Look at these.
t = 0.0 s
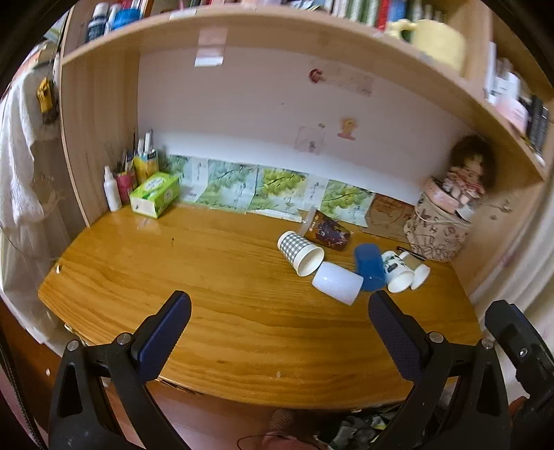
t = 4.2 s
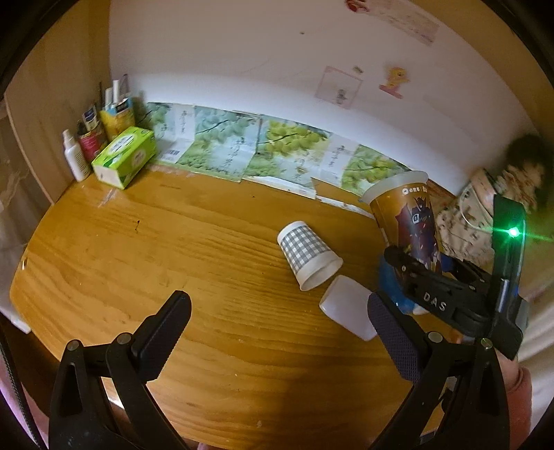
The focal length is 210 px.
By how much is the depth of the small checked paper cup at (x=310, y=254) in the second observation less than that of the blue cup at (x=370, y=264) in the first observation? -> 15.3 cm.
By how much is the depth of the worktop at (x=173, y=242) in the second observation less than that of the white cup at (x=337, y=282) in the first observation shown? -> 7.0 cm.
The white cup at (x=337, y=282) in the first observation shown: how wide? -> 5.9 cm.
